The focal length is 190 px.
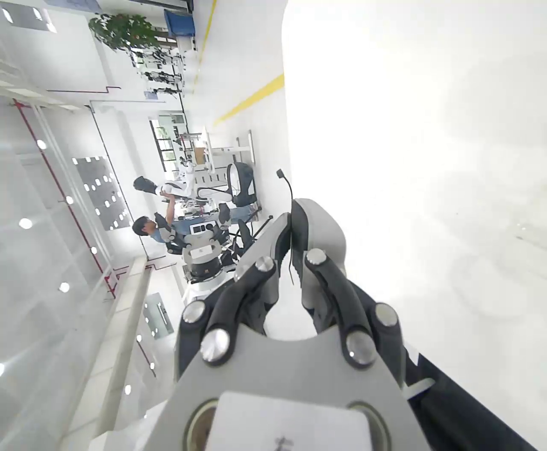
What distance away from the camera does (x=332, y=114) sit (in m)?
0.338

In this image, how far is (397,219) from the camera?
0.884 feet

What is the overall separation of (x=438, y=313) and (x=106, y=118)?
287.03 inches

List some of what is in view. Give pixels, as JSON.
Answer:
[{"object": "thin black zip tie", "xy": [288, 183]}]

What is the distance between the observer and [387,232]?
0.945ft

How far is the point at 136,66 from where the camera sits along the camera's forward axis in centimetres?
456.2

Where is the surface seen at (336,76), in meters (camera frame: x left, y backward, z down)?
(-0.076, -0.312, -0.220)

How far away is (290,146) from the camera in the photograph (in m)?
0.495

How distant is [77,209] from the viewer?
4.793 meters

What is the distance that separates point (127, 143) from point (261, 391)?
23.066ft

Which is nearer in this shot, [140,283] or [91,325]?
[91,325]

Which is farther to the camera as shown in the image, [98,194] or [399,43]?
[98,194]

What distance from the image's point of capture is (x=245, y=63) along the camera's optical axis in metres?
2.248

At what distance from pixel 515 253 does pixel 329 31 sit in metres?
0.380

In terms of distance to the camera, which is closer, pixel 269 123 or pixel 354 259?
pixel 354 259

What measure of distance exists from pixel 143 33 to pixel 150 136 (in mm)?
2372

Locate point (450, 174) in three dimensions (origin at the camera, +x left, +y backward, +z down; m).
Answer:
(-0.172, -0.205, -0.039)

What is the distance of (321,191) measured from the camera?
1.366 ft
